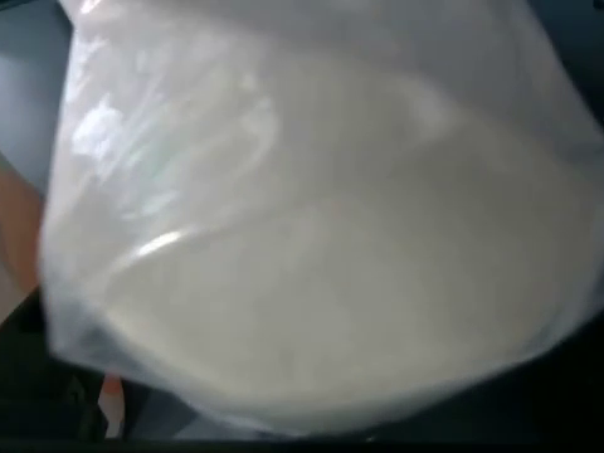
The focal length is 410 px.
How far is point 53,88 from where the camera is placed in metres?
0.291

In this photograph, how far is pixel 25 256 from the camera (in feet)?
0.489

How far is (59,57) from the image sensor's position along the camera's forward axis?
1.020 ft

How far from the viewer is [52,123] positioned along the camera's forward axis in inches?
10.62

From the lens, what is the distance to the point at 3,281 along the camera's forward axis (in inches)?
4.95

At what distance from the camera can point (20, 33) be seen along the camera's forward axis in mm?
324

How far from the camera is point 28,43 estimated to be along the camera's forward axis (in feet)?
1.041
